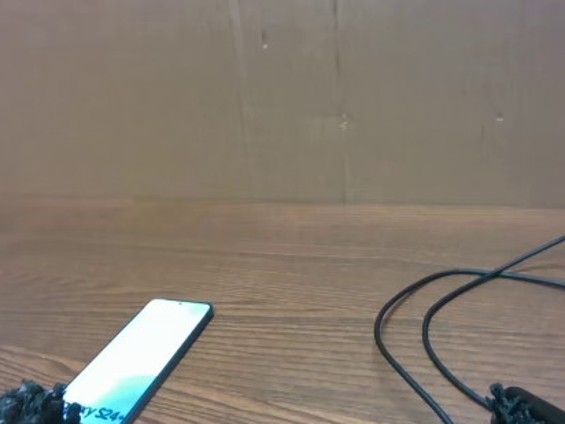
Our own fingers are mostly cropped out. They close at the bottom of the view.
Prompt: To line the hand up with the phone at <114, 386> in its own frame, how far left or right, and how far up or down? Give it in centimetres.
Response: left: 13.5 and down: 18.1

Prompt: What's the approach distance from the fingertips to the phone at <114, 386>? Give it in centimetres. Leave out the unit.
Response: 20.5

